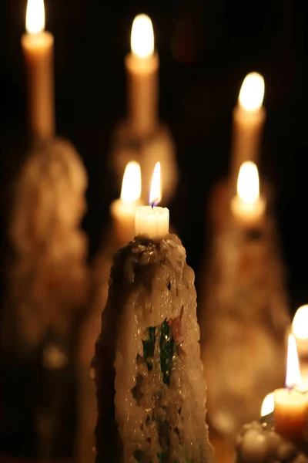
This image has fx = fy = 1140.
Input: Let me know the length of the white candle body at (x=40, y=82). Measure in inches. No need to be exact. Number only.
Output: 3
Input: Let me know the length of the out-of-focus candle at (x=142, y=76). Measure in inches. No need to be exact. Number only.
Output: 4
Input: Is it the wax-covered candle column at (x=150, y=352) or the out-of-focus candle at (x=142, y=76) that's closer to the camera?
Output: wax-covered candle column
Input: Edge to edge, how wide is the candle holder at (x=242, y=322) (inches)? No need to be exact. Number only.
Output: 3
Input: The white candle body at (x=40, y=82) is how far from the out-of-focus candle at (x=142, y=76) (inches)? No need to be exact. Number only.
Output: 4
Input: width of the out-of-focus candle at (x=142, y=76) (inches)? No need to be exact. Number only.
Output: 1
